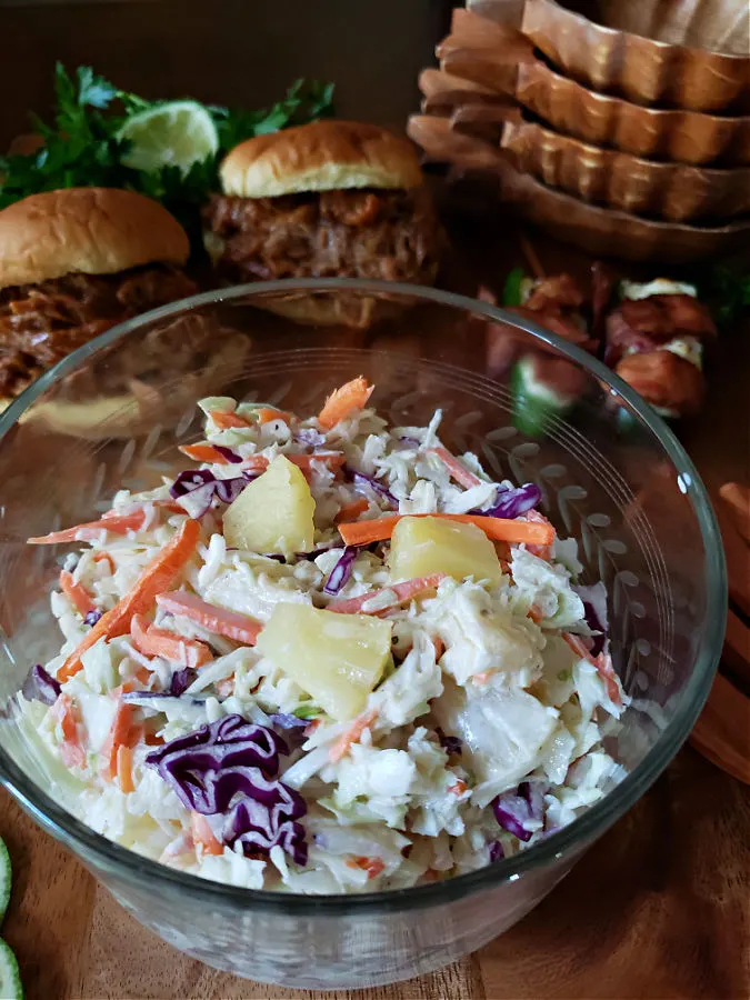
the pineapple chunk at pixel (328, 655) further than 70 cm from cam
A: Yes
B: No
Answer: B
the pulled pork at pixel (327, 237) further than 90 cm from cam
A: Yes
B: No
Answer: B
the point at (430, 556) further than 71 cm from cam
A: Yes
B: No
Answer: B
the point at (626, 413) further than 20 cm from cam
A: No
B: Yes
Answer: B
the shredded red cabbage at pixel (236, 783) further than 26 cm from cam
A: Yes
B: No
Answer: A
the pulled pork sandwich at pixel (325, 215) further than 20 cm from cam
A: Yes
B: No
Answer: A
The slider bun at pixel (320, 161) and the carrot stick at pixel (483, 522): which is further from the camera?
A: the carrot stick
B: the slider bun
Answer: B
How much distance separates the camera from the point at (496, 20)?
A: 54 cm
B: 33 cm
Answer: A
